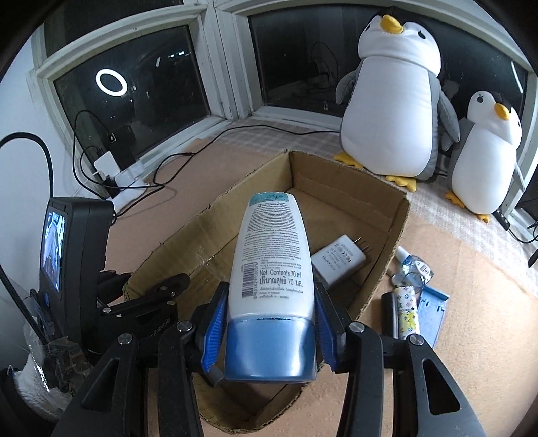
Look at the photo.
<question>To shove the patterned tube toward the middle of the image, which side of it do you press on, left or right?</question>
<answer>Right</answer>
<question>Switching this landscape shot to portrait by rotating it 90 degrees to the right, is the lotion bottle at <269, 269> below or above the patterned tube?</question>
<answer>Above</answer>
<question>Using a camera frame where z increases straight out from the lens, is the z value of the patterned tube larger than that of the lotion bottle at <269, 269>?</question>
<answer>Yes</answer>
